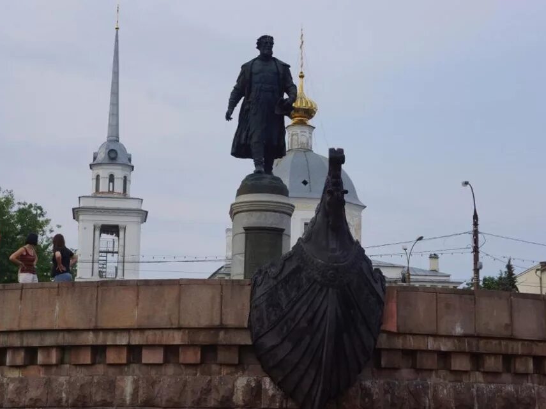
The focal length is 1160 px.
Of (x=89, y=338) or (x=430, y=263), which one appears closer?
(x=89, y=338)

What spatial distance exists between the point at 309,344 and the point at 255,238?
15.3 feet

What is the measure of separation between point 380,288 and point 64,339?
10.8 feet

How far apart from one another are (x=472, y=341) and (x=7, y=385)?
4.93m

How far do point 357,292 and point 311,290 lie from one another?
456 mm

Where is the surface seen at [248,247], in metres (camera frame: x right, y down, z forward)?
(-0.34, 0.59, 15.64)

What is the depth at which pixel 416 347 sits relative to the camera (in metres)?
11.9

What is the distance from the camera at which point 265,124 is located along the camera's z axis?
51.1 ft

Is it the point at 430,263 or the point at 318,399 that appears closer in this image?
the point at 318,399

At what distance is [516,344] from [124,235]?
65716 millimetres

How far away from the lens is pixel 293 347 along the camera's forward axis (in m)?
11.2

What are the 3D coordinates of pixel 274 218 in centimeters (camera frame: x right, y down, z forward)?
(3, 19, 1565)

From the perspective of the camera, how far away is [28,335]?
1217cm

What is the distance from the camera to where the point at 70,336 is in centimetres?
1196

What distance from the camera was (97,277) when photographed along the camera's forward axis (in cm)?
7514

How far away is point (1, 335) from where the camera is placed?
12.4 metres

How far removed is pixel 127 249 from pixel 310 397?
65.3 m

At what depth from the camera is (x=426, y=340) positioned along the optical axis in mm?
11966

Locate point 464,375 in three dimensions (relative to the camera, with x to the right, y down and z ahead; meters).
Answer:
(2.02, 1.80, 12.20)

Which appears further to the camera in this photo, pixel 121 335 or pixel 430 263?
pixel 430 263

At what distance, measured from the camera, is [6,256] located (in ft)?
144
